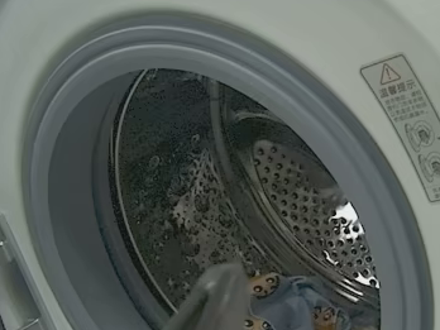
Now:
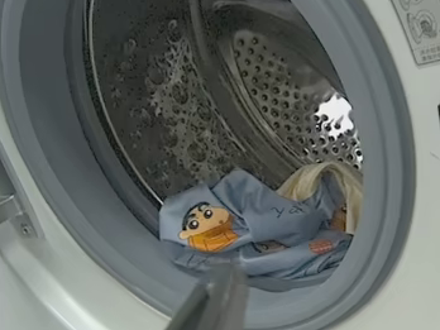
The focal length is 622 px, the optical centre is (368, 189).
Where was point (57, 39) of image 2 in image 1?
[84, 169]
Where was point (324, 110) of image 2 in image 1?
[341, 213]
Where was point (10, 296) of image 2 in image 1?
out of view
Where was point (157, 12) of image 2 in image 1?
[179, 127]
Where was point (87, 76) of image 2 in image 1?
[112, 199]
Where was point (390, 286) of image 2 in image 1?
out of view
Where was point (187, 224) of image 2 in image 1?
out of view
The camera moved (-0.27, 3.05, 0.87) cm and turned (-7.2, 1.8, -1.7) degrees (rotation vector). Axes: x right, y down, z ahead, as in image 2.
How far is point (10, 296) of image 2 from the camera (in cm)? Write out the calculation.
In image 1: out of view, so can't triangulate
Depth by eye ≈ 57.2 cm
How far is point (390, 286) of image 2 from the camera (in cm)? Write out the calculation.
In image 1: out of view, so can't triangulate
Depth by eye ≈ 40.7 cm
